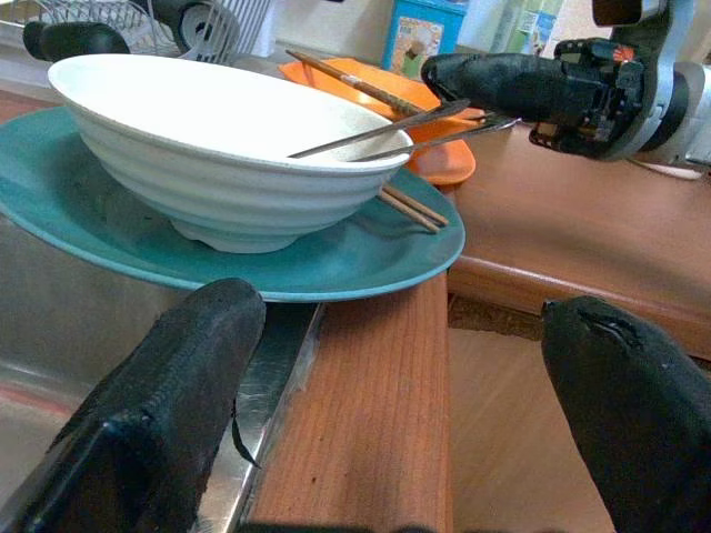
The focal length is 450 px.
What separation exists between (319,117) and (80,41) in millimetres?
235

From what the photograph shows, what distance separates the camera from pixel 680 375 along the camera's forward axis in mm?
66

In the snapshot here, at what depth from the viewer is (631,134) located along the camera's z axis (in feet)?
0.816

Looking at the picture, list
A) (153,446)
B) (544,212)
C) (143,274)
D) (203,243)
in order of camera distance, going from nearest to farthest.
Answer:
(153,446), (143,274), (203,243), (544,212)

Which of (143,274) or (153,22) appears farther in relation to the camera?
(153,22)

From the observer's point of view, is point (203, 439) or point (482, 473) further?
point (482, 473)

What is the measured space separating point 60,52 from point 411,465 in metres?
0.412

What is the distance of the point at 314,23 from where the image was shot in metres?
0.774

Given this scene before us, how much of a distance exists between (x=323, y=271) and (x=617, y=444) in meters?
0.163

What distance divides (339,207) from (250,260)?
0.054 m

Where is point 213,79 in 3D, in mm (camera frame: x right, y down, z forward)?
(-85, -111, 266)

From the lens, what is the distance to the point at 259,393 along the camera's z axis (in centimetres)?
16.4

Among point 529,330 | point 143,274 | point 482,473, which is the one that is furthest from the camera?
point 482,473

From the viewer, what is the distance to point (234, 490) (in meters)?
0.134

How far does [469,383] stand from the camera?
40.7 centimetres

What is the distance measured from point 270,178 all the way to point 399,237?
108 mm

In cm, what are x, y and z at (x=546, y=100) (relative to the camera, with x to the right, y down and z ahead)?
(9.7, -8.7, 23.2)

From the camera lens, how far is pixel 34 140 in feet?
0.676

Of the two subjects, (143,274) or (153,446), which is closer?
(153,446)

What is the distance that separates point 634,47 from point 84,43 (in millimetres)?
392

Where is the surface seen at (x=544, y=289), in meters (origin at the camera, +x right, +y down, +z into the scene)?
(0.130, 0.015, 0.314)

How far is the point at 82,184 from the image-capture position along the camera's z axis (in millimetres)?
209

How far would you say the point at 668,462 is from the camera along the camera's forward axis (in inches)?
2.49
